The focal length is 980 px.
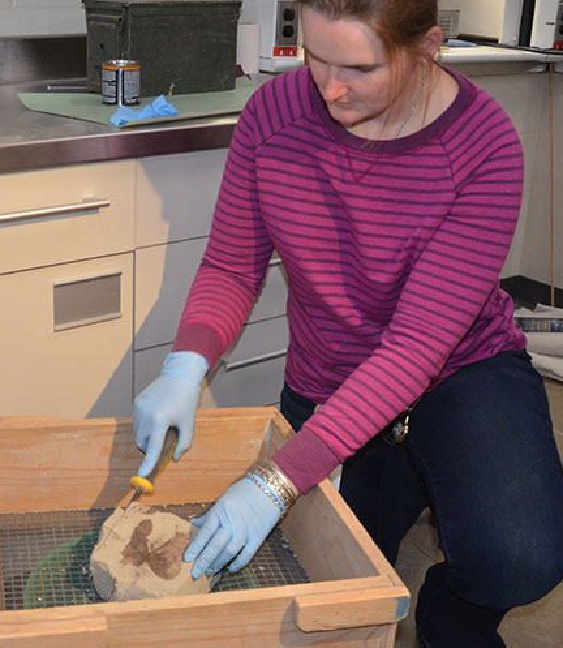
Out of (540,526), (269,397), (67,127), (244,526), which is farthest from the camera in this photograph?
(269,397)

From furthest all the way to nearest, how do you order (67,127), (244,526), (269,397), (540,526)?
(269,397)
(67,127)
(540,526)
(244,526)

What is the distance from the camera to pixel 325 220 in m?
1.36

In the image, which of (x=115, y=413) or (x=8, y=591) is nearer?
(x=8, y=591)

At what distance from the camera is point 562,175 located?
308cm

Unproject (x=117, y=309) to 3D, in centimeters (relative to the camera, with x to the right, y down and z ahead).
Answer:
(-29, -3, 172)

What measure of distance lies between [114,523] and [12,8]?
1.35 metres

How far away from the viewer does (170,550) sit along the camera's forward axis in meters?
1.12

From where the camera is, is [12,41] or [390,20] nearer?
[390,20]

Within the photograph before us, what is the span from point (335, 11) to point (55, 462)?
2.11 ft

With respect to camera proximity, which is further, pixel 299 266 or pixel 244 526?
pixel 299 266

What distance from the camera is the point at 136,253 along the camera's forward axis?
5.61 feet

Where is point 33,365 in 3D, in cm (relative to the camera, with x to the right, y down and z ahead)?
(-42, 7, 163)

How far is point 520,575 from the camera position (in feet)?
4.33

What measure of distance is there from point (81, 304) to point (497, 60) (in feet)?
5.40

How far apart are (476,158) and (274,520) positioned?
535 mm

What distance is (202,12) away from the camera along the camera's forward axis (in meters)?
2.01

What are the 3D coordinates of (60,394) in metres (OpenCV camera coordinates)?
(-0.39, 0.12, 1.70)

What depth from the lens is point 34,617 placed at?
892mm

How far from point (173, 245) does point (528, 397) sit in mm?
693

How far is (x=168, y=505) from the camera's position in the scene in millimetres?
1317

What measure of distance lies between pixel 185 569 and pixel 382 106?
597 millimetres

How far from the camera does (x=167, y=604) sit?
92 centimetres
